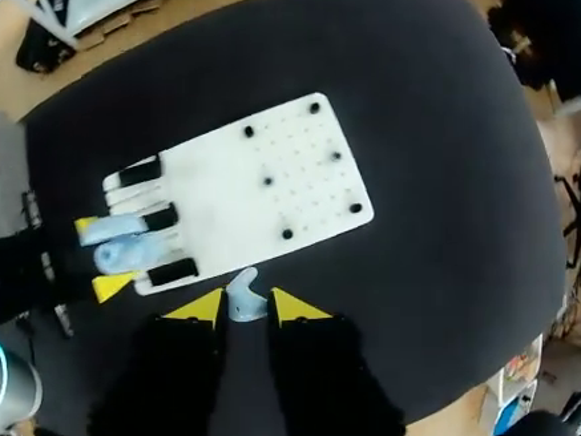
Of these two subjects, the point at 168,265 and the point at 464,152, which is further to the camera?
the point at 464,152

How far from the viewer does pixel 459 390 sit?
325 mm

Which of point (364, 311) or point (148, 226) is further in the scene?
point (364, 311)

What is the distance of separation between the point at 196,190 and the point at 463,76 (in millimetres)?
408

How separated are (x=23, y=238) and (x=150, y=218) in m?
0.145

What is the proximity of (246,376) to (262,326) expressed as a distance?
7.7 centimetres

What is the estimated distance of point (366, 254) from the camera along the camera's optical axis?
31.6cm

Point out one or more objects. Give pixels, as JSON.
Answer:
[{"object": "earbud", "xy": [243, 298]}]

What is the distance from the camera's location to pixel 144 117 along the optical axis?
12.09 inches

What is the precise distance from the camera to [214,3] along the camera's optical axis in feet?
3.379

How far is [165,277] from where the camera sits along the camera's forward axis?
28.5 cm

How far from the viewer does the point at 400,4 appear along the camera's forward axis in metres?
0.318

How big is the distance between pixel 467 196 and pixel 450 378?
268 millimetres

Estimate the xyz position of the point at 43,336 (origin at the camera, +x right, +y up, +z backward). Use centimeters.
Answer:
(-39.6, -21.6, -29.9)

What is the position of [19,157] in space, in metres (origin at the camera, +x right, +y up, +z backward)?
(-0.427, 0.085, -0.282)

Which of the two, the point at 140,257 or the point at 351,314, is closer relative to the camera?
the point at 140,257

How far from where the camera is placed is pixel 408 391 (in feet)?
1.055

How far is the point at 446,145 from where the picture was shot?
1.047 ft
